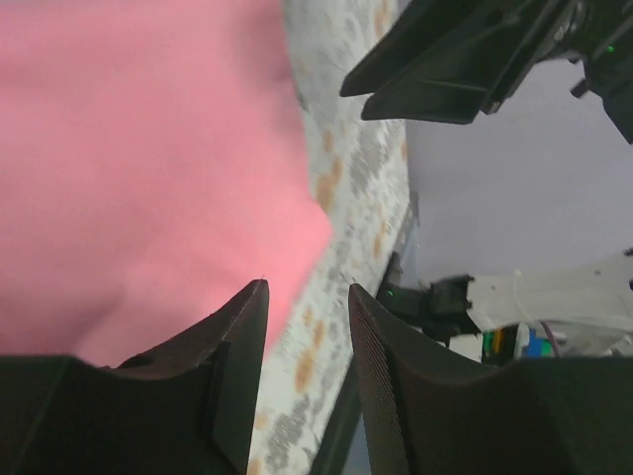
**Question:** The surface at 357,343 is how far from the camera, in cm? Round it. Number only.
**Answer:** 11

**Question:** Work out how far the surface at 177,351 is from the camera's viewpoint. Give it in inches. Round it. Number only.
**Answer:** 3

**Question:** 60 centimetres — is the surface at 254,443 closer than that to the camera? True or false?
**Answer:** True.

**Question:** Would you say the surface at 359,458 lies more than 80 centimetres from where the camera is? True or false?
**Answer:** False.

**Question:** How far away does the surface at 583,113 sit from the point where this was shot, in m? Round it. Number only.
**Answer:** 0.61

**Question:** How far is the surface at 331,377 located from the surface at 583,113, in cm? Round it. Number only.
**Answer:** 57

